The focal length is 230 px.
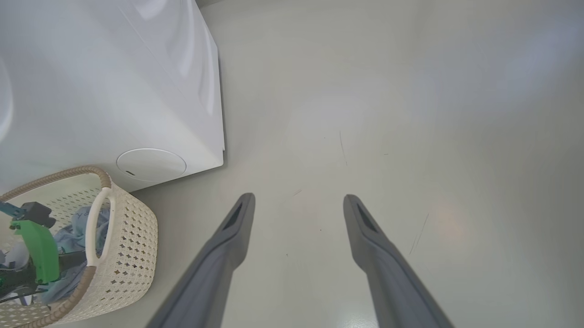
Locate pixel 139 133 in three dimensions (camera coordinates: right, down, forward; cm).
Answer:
(-21.5, -4.3, 31.9)

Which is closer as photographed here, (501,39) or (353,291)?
(353,291)

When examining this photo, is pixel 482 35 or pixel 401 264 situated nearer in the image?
pixel 401 264

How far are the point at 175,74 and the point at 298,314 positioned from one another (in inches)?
15.36

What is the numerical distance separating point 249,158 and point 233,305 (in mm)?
249

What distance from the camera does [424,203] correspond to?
1.142ft

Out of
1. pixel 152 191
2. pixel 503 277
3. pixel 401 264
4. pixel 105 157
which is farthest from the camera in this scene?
pixel 152 191

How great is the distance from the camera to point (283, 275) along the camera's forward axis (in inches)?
13.17

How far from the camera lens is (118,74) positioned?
9.41 inches

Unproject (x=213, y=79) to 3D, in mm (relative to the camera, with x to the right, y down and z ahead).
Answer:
(-186, -200, 539)

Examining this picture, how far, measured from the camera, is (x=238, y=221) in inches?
3.25

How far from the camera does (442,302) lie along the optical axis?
0.931 feet

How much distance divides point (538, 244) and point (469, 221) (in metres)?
0.086

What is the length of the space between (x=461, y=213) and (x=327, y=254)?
0.681 ft

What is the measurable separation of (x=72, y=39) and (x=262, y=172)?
0.302m

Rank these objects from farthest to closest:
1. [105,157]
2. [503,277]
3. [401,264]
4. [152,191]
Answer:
[152,191] > [105,157] > [503,277] > [401,264]

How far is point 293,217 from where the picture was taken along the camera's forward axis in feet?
1.231

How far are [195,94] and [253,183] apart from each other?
0.188 meters

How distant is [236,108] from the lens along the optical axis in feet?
1.719

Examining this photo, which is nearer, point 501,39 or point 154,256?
point 154,256

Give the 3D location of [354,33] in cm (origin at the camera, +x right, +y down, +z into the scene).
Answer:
(16.4, -33.9, 58.3)

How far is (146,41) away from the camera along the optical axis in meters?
0.278

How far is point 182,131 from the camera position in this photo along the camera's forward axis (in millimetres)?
333
